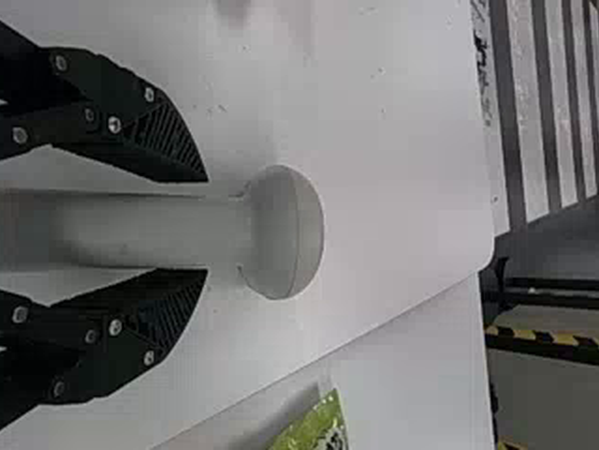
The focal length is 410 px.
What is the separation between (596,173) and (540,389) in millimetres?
3541

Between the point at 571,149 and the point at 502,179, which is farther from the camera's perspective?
the point at 571,149

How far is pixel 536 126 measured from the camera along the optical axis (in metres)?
2.934

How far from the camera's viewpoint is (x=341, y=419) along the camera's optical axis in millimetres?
351

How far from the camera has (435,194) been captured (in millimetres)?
408

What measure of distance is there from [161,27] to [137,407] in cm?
20.0

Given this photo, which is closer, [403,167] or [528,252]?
[403,167]

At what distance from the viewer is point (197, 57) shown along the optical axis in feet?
0.781

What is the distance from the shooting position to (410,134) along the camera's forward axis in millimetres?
382

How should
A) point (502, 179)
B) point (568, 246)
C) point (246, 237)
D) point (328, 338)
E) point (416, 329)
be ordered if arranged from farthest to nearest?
point (568, 246) > point (502, 179) > point (416, 329) > point (328, 338) > point (246, 237)

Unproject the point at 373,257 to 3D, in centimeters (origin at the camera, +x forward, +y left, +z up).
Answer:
(33.8, -6.3, -2.7)

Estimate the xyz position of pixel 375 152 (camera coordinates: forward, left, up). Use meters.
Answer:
(0.344, -0.065, 0.062)

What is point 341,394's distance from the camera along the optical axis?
37.2 centimetres

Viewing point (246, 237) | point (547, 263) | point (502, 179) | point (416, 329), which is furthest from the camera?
point (547, 263)

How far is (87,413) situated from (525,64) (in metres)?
3.400

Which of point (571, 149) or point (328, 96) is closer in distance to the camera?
point (328, 96)

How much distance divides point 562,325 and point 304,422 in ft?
7.203

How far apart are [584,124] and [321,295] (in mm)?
4960

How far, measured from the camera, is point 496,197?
238.7 centimetres

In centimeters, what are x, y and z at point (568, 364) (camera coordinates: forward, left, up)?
(187.8, -131.4, -68.4)

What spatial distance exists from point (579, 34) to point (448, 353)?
4.973 meters

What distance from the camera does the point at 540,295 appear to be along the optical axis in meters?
1.918

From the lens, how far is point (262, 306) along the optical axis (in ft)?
0.865
